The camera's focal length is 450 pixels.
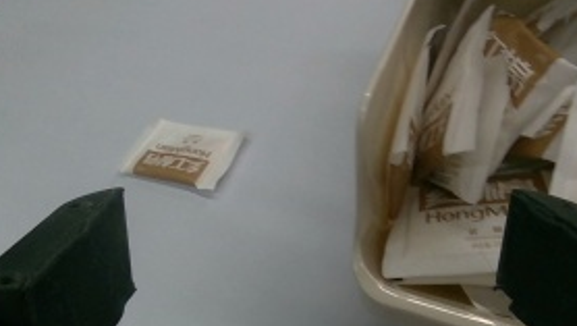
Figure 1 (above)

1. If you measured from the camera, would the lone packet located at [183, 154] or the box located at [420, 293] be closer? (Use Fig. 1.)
box
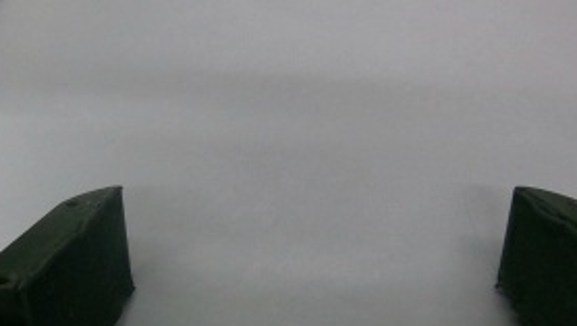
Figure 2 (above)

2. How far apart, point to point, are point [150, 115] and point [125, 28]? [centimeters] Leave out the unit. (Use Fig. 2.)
3.5
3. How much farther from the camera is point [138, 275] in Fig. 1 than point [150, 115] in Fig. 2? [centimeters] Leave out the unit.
9.6
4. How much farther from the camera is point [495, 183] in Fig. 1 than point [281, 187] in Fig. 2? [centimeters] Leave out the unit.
4.9
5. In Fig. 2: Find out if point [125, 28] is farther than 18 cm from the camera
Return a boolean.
false
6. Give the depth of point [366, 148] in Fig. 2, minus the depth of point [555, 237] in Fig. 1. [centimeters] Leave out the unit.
4.2
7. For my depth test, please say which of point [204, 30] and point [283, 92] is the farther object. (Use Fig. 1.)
point [204, 30]
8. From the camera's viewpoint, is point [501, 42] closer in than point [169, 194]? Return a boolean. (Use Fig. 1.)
true
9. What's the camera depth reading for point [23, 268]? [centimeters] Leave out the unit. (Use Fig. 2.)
5.9
